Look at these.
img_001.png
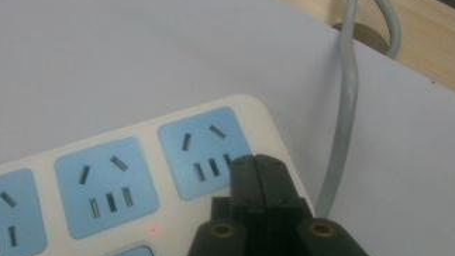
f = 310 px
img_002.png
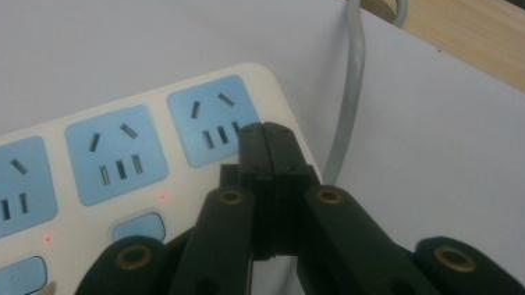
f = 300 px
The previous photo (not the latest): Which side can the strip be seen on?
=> Left
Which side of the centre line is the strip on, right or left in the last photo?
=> Left
